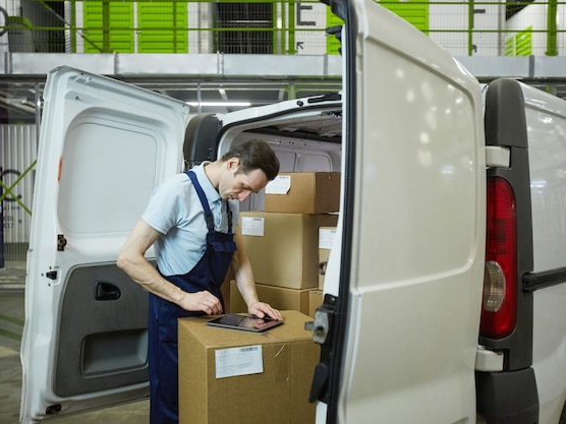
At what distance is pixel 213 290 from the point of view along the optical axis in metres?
2.43

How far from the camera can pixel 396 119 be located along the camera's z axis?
134 cm

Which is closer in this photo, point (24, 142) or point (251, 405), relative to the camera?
point (251, 405)

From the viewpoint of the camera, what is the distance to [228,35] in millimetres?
8826

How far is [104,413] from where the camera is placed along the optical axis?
369 centimetres

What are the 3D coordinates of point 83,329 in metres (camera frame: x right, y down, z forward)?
(-0.94, 0.56, 2.45)

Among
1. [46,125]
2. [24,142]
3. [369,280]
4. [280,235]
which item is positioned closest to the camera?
[369,280]

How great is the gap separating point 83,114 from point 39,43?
821cm

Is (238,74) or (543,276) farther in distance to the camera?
(238,74)

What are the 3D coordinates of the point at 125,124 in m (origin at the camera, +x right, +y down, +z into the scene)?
(-0.79, -0.44, 2.61)

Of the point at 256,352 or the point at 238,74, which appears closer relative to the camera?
the point at 256,352

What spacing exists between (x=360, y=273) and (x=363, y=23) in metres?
0.60

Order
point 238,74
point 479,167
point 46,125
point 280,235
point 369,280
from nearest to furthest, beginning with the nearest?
1. point 369,280
2. point 479,167
3. point 46,125
4. point 280,235
5. point 238,74

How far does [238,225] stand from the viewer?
112 inches

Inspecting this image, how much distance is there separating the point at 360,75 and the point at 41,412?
2071 millimetres

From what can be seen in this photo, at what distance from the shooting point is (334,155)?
157 inches

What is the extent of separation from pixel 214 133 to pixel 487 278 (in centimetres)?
172

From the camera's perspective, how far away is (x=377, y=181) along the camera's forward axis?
1.29 metres

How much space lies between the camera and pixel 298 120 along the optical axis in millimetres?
2565

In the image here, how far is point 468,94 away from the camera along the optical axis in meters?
1.59

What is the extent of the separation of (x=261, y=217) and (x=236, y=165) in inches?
26.5

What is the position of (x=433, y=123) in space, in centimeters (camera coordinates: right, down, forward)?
(42, -25, 145)

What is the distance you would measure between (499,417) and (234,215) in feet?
4.69
